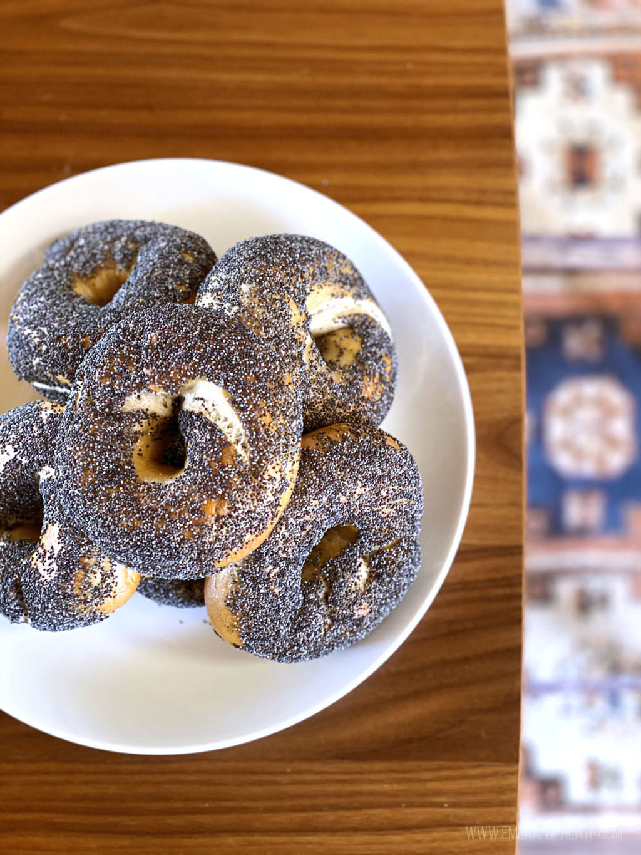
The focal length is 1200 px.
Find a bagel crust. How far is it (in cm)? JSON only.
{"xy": [179, 441], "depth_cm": 48.6}
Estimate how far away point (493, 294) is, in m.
0.57
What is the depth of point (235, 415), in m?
0.45
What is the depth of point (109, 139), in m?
0.58
